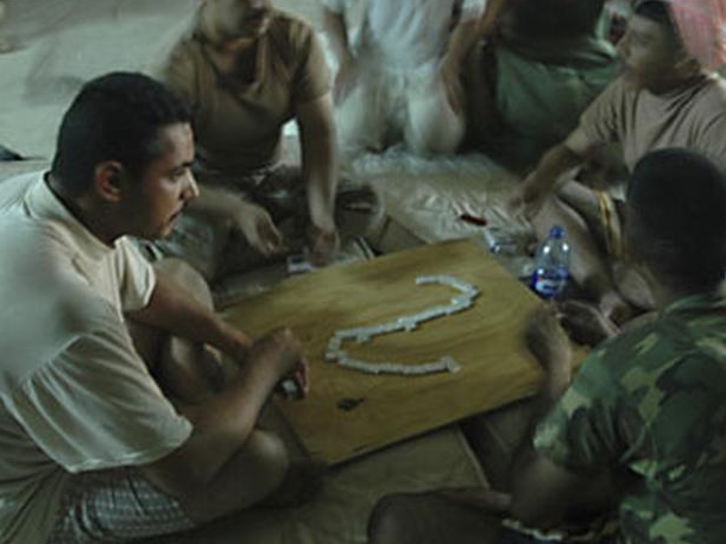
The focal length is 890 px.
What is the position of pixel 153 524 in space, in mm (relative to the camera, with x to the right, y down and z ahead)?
(-363, 438, 1563)

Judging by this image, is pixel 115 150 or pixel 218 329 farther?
pixel 218 329

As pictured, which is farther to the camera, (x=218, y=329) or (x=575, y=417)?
(x=218, y=329)

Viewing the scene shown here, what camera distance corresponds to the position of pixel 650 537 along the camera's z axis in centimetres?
123

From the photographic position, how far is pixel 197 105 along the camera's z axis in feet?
7.97

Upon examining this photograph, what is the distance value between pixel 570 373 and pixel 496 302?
33 centimetres

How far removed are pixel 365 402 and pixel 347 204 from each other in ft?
3.14

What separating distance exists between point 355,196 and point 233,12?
27.0 inches

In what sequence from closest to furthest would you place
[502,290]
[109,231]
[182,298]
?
[109,231] → [182,298] → [502,290]

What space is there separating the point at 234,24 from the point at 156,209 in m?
0.95

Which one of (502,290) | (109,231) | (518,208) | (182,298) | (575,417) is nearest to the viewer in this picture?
(575,417)

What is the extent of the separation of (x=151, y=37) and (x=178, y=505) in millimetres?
2011

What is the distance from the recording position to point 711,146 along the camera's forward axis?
6.83 feet

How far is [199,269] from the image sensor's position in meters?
2.36

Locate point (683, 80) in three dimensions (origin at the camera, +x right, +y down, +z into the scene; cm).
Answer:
(78, -46, 215)

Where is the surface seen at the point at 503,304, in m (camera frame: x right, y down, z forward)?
(0.34, 0.08, 2.15)

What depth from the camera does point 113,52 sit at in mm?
3573

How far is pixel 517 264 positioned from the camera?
254 cm

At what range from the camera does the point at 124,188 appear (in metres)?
1.44

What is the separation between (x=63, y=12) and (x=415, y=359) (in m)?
1.01

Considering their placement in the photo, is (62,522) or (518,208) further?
(518,208)

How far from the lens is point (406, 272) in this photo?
2.29m

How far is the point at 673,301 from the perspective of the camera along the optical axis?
1.25 metres
